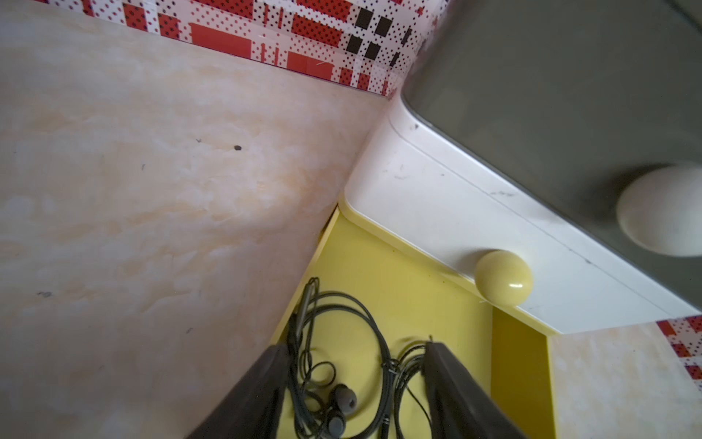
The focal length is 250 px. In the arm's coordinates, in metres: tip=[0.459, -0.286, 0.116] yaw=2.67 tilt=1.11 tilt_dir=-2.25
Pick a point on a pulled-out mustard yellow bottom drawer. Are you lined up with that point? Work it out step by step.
Pulled-out mustard yellow bottom drawer: pixel (418, 305)
Where the gripper would land if it went straight down: (302, 373)
Error right in the picture ~ 0.101 m
Error up in the picture ~ 0.053 m
Picture right, in the arm's axes = (cos(yaw), sin(yaw)) = (cos(2.67), sin(2.67)) = (-0.891, 0.454)
Picture up, in the arm's axes = (-sin(yaw), cos(yaw)) = (-0.454, -0.891)
Move = error right * picture right + error up * picture up = 0.101 * (-0.891, 0.454) + 0.053 * (-0.454, -0.891) = (-0.114, -0.001) m
Target = tip + move = (0.459, -0.286) + (-0.114, -0.001) = (0.345, -0.287) m
Distance to move = sqrt((-0.114)**2 + (-0.001)**2) = 0.114 m
Lined up (within 0.02 m)? 0.114 >= 0.02, so no
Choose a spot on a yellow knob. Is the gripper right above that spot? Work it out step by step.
Yellow knob: pixel (503, 273)
Where the gripper would land if it went straight down: (302, 373)
Error right in the picture ~ 0.079 m
Error up in the picture ~ 0.038 m
Picture right, in the arm's axes = (cos(yaw), sin(yaw)) = (cos(2.67), sin(2.67)) = (-0.891, 0.454)
Picture up, in the arm's axes = (-sin(yaw), cos(yaw)) = (-0.454, -0.891)
Move = error right * picture right + error up * picture up = 0.079 * (-0.891, 0.454) + 0.038 * (-0.454, -0.891) = (-0.088, 0.002) m
Target = tip + move = (0.459, -0.286) + (-0.088, 0.002) = (0.371, -0.284) m
Distance to move = sqrt((-0.088)**2 + 0.002**2) = 0.088 m
Lined up (within 0.02 m)? 0.088 >= 0.02, so no
